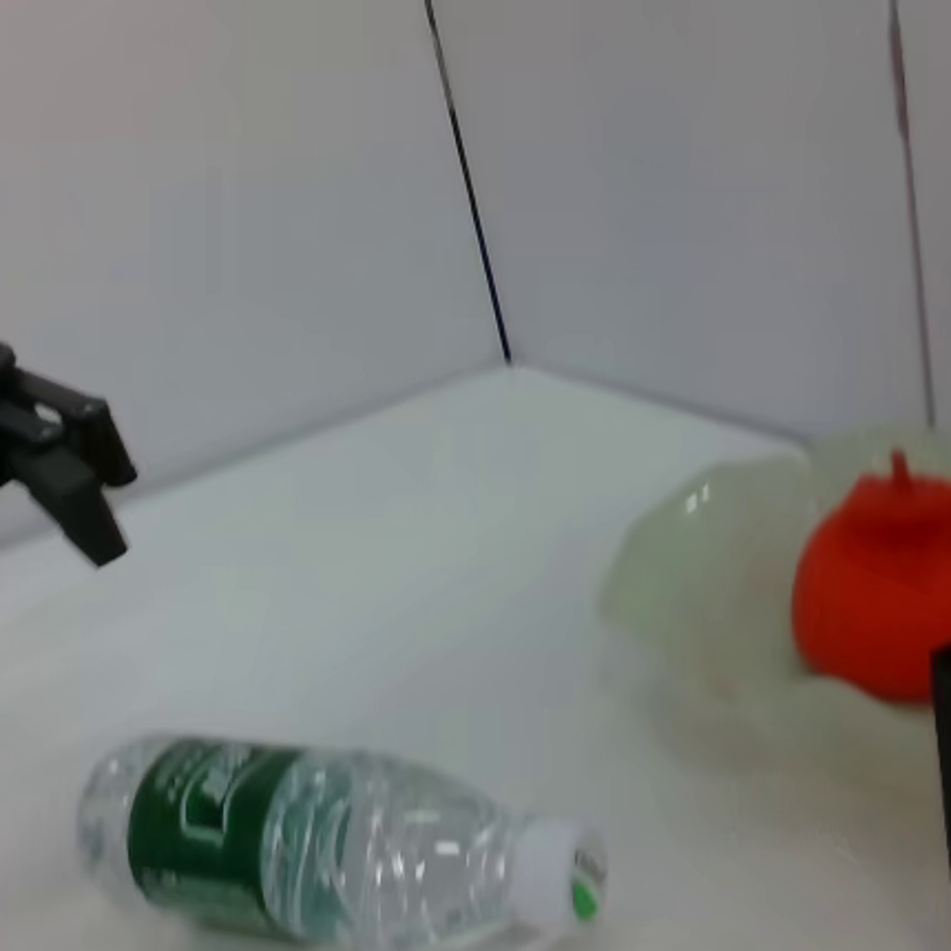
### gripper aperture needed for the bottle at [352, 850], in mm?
58 mm

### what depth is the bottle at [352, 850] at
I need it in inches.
15.9 in

